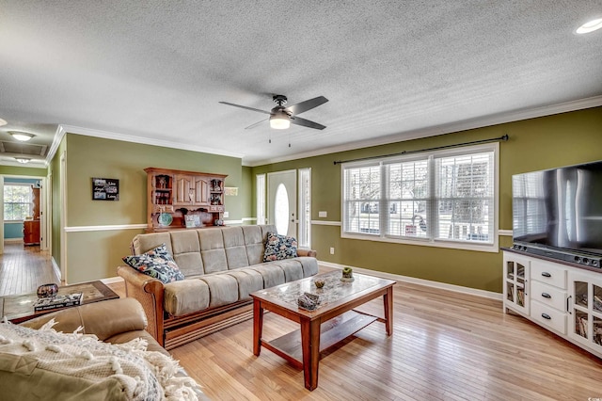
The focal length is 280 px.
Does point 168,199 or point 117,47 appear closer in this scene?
point 117,47

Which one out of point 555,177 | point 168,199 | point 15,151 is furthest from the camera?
point 15,151

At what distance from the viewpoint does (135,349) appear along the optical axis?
3.57 ft

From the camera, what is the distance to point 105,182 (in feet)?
15.0

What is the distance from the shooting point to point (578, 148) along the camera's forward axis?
3.17 metres

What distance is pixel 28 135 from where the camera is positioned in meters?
4.52

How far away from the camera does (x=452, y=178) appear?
4121mm

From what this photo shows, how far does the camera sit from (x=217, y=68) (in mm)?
2430

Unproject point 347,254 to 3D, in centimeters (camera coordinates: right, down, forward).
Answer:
(91, 105, 540)

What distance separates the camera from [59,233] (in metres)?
4.95

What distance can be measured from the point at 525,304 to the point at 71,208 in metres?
6.14

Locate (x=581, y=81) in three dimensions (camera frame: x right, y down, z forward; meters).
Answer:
(2.69, -1.14, 2.66)

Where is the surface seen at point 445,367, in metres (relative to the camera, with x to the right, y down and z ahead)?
(1.14, 1.32, 2.20)

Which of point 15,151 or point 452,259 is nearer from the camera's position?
point 452,259

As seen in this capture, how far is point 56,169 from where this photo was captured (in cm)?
545

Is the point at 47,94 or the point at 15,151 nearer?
the point at 47,94

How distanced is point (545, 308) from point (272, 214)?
17.6 feet

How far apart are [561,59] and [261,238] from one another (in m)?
3.66

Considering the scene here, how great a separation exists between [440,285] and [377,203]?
5.36 ft

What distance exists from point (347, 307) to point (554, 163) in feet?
10.3

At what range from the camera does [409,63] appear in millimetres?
2357

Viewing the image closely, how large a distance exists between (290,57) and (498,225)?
3417mm

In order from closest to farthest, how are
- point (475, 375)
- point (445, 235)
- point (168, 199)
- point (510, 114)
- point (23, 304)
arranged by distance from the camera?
point (23, 304) < point (475, 375) < point (510, 114) < point (445, 235) < point (168, 199)
